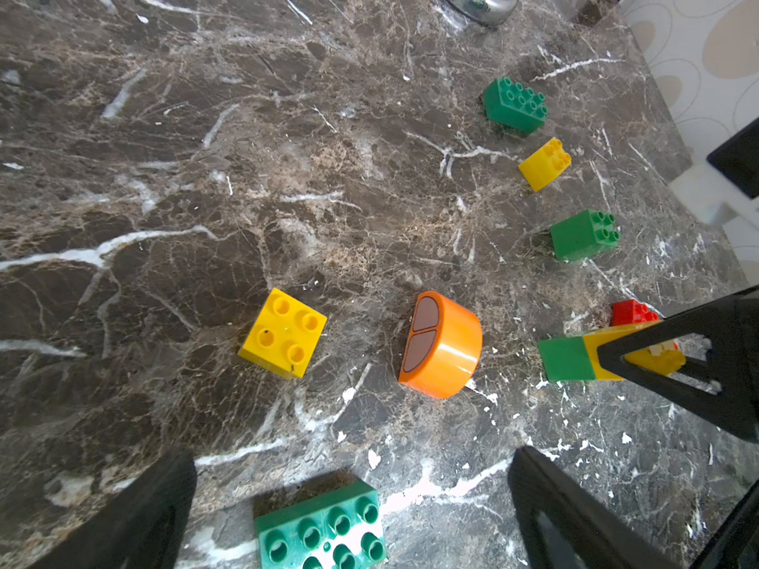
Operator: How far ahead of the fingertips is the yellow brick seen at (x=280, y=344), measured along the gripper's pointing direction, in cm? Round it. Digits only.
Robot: 6
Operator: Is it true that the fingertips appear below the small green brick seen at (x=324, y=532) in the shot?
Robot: no
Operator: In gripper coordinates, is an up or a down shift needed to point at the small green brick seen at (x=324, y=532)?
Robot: down
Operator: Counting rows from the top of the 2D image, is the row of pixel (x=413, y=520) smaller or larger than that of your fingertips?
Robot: larger
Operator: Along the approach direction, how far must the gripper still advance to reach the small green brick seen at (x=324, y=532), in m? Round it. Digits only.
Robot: 0.03
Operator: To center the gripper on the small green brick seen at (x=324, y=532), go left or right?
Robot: left
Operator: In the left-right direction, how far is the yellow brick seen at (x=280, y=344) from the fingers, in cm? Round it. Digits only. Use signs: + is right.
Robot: -3
